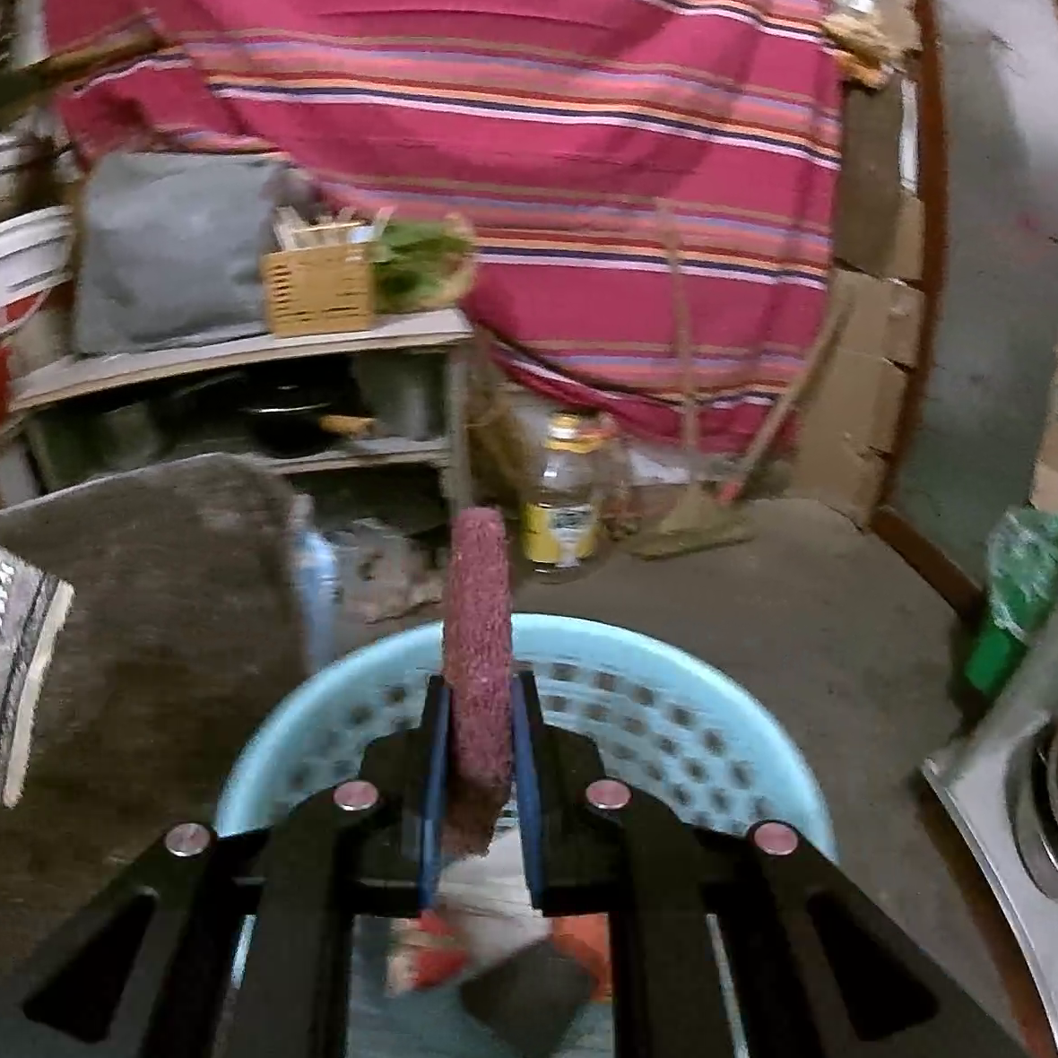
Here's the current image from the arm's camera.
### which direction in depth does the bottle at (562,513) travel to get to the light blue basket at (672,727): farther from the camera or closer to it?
closer

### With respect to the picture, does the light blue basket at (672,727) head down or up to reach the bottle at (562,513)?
up

